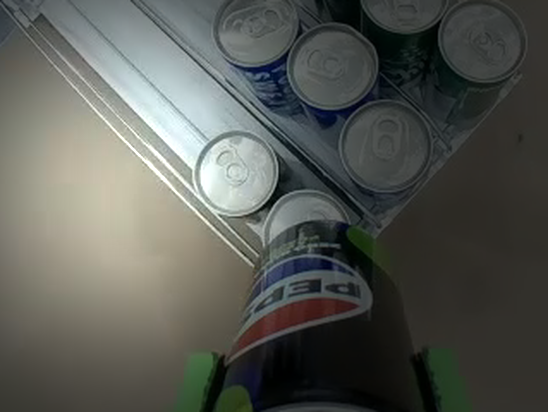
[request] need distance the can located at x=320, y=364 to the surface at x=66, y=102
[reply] The real-world distance between the can located at x=320, y=364 and the surface at x=66, y=102 is approximately 46.7 centimetres.
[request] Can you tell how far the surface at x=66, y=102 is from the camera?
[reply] The range from the camera to the surface at x=66, y=102 is 52.4 centimetres.
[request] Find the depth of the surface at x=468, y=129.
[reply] The estimated depth of the surface at x=468, y=129 from the camera is 46.0 centimetres.
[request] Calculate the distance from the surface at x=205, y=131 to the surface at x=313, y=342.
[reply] The distance from the surface at x=205, y=131 to the surface at x=313, y=342 is 38.6 centimetres.
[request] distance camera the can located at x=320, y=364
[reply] The depth of the can located at x=320, y=364 is 11.7 centimetres.
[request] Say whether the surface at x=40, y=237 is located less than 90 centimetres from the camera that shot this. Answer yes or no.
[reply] Yes
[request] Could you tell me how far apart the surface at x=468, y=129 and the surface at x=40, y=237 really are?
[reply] The segment joining the surface at x=468, y=129 and the surface at x=40, y=237 has a length of 37.1 centimetres.
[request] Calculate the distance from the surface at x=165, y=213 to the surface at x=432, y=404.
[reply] The distance of the surface at x=165, y=213 from the surface at x=432, y=404 is about 39.7 centimetres.
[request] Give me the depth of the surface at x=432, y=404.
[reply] From the viewpoint of this photo, the surface at x=432, y=404 is 12.5 centimetres away.
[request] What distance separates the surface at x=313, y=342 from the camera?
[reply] By my estimate, the surface at x=313, y=342 is 12.5 centimetres from the camera.
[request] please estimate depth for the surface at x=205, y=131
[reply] The z-distance from the camera to the surface at x=205, y=131 is 49.5 centimetres.
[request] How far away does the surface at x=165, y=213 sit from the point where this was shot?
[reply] The range from the camera to the surface at x=165, y=213 is 50.2 centimetres.
